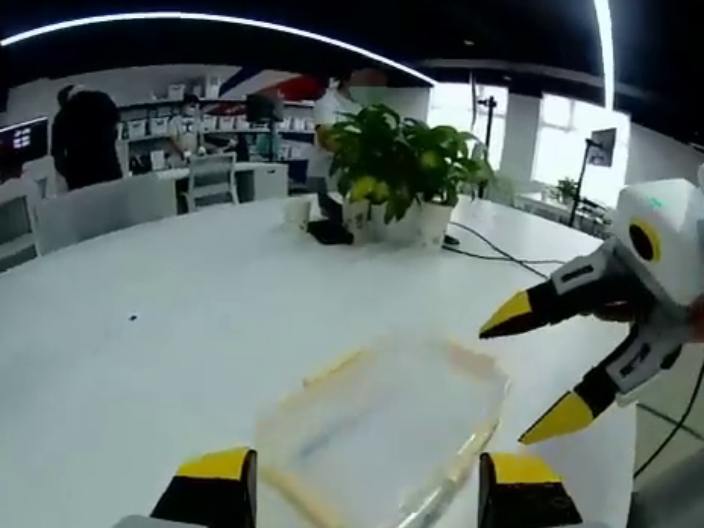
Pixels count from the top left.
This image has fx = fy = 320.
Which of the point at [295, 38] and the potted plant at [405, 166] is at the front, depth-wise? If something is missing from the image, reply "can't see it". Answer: the potted plant at [405, 166]
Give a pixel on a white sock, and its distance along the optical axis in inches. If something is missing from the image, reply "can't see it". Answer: can't see it
